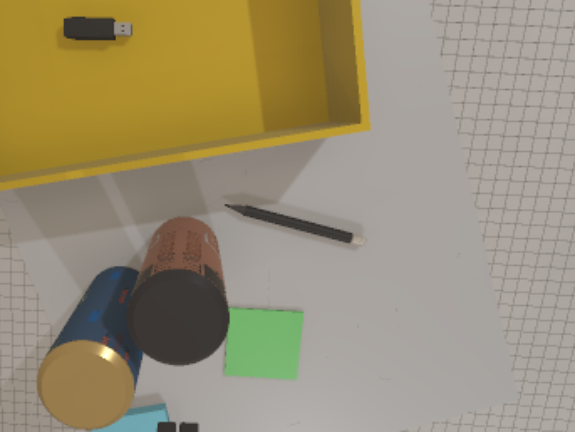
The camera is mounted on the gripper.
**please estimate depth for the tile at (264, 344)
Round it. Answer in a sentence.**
The distance between the lens and the tile at (264, 344) is 39 centimetres.

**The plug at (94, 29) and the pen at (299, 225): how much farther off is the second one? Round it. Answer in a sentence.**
The pen at (299, 225) sits deeper in the scene than the plug at (94, 29), by 6 centimetres.

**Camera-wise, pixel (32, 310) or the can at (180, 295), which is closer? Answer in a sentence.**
When pixel (32, 310) and the can at (180, 295) are compared by distance to the camera, the closer is the can at (180, 295).

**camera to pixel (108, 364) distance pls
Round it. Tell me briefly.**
The z-distance from the camera to pixel (108, 364) is 23 centimetres.

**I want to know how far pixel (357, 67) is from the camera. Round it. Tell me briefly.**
Pixel (357, 67) lies at roughly 29 centimetres from the camera.

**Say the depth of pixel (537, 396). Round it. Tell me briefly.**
Along the camera's viewing axis, pixel (537, 396) is 44 centimetres out.

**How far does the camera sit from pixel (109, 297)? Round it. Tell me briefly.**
The range from the camera to pixel (109, 297) is 29 centimetres.

